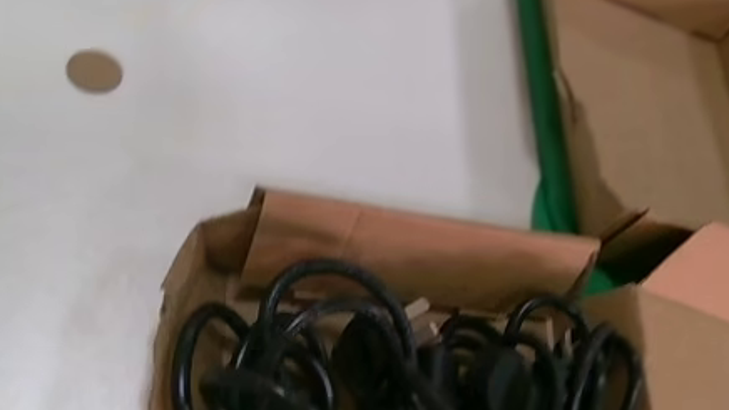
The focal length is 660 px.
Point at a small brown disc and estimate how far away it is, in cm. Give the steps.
Location: (92, 72)
Edge pixels: (66, 71), (122, 71)
Size in the image = 122 - 66 = 56 px
Actual size: about 2.6 cm
Depth = focal length * actual size / size in the image = 660 * 2.6 / 56 = 30.6 cm
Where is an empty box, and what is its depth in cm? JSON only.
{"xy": [652, 114], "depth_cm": 47.1}
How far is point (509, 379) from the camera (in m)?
0.284
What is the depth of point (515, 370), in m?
0.286
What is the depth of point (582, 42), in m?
0.471
